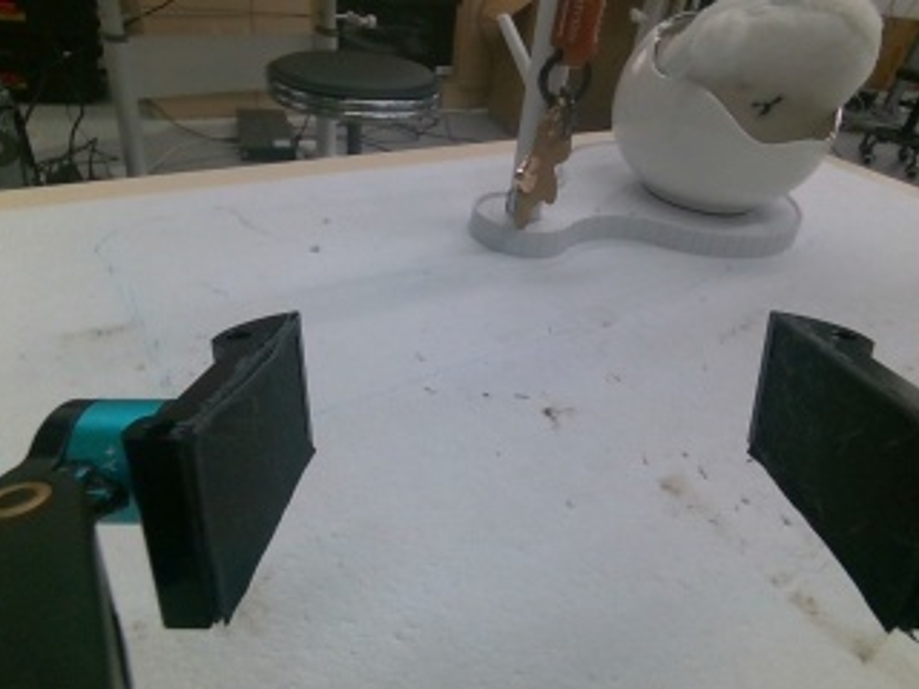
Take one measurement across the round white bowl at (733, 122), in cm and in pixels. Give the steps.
Physical size ≈ 12.2 cm
Edges: (619, 85), (798, 182)
Size in the image = √((798 − 619)² + (182 − 85)²) = 204 px
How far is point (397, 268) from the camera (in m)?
0.309
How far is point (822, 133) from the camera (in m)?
0.374
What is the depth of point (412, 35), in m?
2.635
